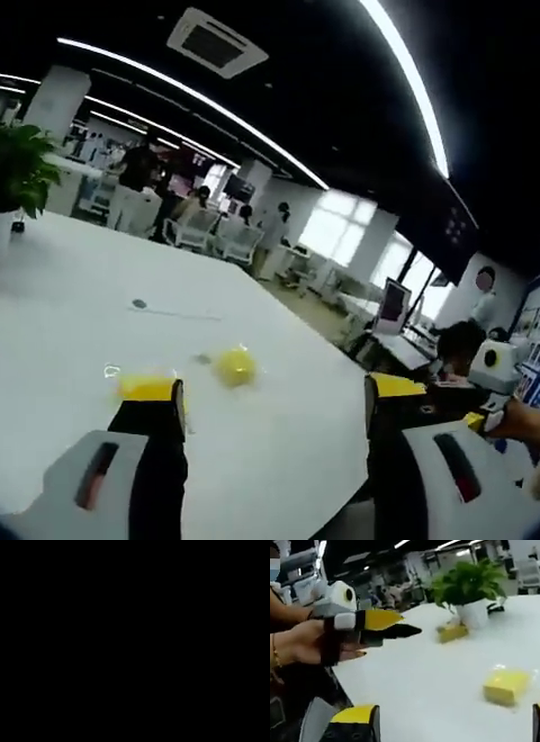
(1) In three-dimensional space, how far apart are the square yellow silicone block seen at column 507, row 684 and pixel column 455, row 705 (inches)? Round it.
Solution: 5
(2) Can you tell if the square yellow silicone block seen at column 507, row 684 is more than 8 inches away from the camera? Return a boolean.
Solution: True
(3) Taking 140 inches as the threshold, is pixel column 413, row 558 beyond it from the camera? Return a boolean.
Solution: True
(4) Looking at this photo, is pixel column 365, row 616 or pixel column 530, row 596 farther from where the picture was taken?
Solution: pixel column 530, row 596
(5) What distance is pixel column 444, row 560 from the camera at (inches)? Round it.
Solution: 203
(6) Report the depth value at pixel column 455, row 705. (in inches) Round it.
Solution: 18
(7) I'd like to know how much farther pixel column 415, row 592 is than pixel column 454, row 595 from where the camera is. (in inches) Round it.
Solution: 189
